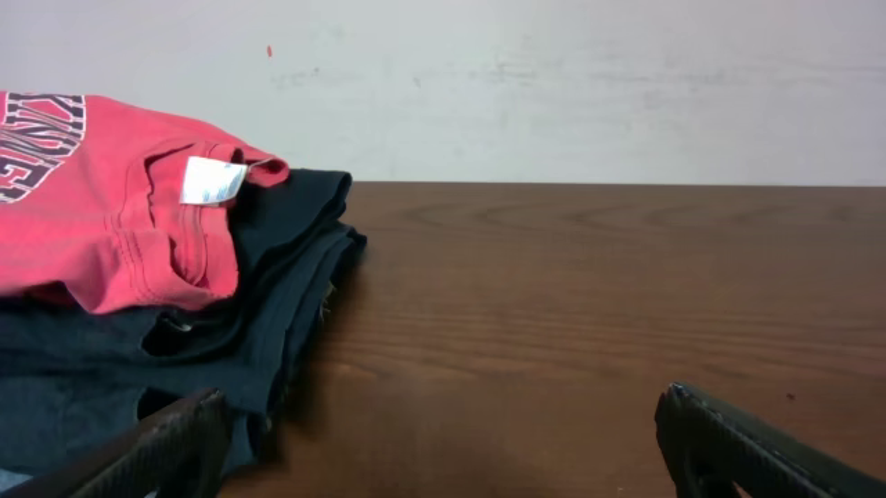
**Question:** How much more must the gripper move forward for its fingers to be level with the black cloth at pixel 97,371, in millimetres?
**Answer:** 87

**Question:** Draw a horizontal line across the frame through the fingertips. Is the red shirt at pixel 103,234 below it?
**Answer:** no

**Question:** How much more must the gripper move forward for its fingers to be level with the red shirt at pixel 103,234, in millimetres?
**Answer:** 117

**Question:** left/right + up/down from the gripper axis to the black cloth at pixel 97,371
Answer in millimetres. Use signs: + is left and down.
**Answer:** [160, 68]

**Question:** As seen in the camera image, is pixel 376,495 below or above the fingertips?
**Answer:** below

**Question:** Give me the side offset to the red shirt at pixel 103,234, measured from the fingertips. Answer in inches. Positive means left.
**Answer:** 6.3

